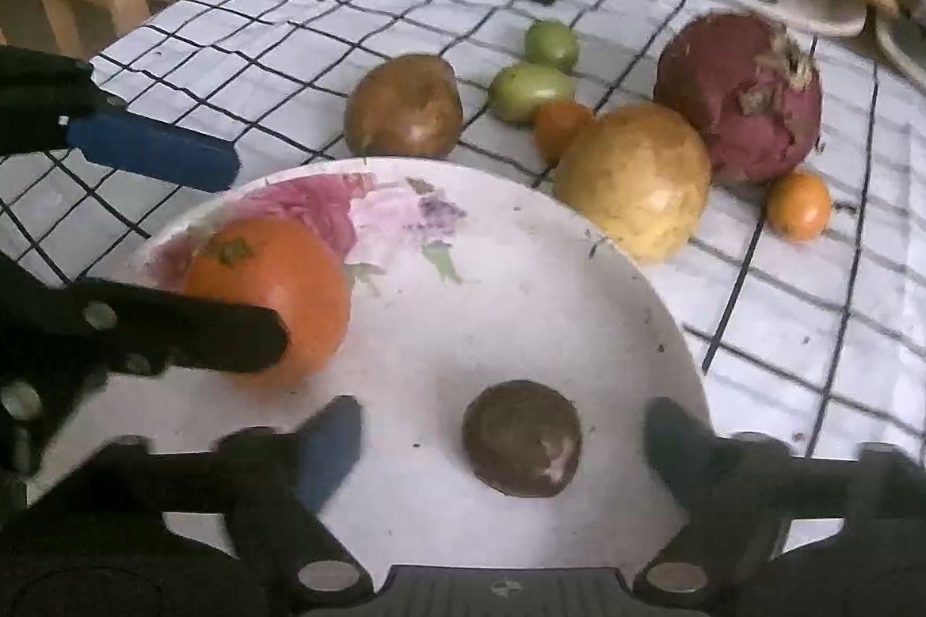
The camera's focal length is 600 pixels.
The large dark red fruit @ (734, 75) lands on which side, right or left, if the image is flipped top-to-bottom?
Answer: right
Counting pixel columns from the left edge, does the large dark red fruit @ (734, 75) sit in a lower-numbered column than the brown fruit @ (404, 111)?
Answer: no
